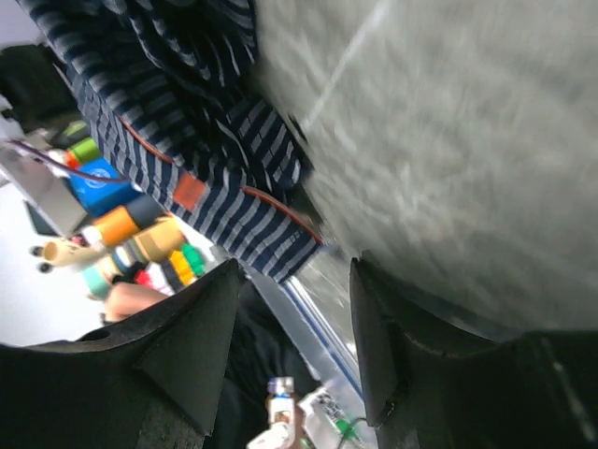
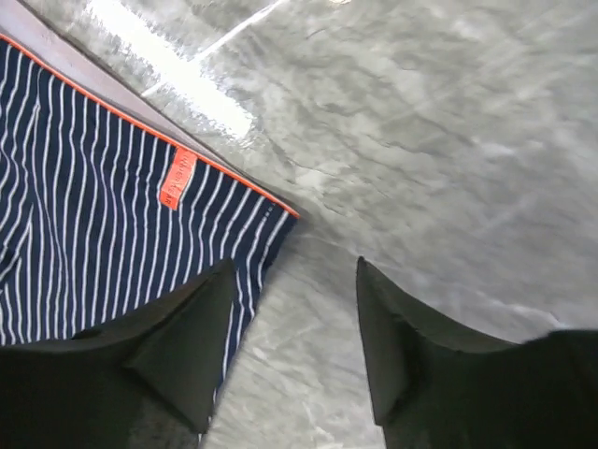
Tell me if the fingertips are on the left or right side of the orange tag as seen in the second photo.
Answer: Right.
